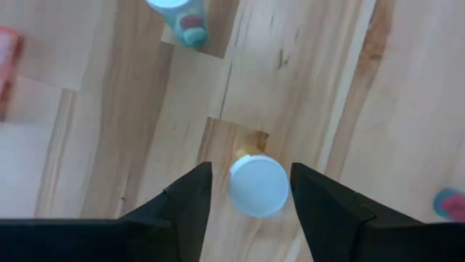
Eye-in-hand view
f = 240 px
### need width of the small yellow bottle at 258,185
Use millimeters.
26mm

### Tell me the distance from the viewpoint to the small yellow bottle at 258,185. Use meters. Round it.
0.10m

